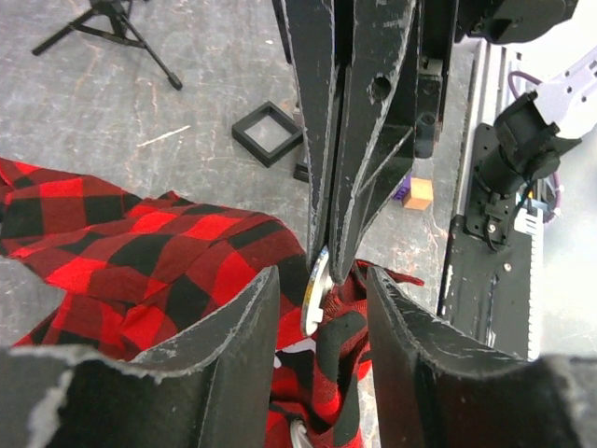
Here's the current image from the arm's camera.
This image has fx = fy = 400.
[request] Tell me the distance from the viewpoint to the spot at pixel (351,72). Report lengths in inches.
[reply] That's 6.0 inches.
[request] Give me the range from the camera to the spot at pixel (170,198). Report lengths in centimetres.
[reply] The spot at pixel (170,198) sits about 47.8 centimetres away.
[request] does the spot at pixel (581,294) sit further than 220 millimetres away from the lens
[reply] yes
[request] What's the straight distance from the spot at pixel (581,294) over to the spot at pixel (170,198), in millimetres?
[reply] About 539 millimetres, straight-line.
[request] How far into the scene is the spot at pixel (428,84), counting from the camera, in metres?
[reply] I'd say 0.172 metres.
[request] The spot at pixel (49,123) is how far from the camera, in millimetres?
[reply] Around 511 millimetres.
